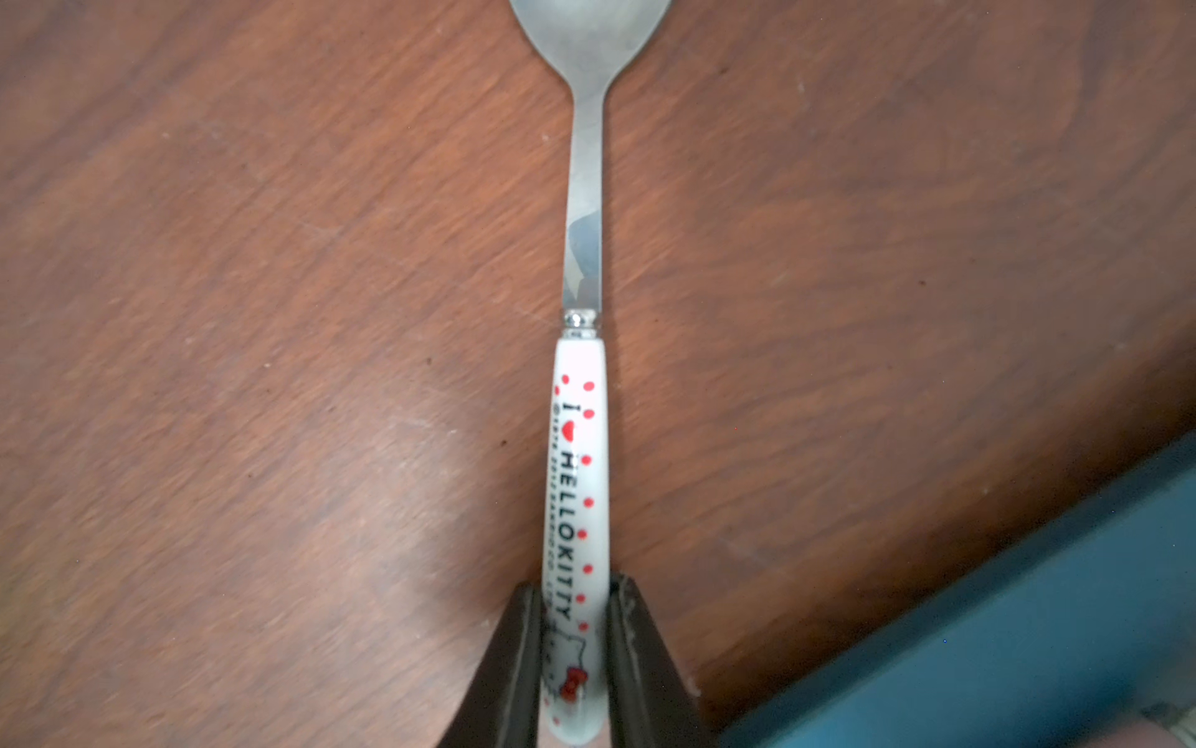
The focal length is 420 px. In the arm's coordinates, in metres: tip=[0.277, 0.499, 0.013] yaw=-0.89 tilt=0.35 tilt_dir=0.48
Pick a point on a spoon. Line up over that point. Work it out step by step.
Spoon: at (587, 35)
Where the gripper would land: (581, 606)
Gap right in the image ≈ 0.000 m
Gap up in the image ≈ 0.112 m
Image right, in the arm's axes = (cos(yaw), sin(yaw)) = (cos(-0.89), sin(-0.89)) = (0.629, -0.777)
Image up, in the arm's axes = (-sin(yaw), cos(yaw)) = (0.777, 0.629)
Move = gap right · image right + gap up · image up = 0.000 · (0.629, -0.777) + 0.112 · (0.777, 0.629) = (0.087, 0.070) m
New position = tip + move = (0.277, 0.499) + (0.087, 0.070) = (0.364, 0.569) m
Distance to move = √(0.087² + 0.070²) = 0.112 m
Lined up before moving (within 0.02 m)? 0.112 ≥ 0.02, so no
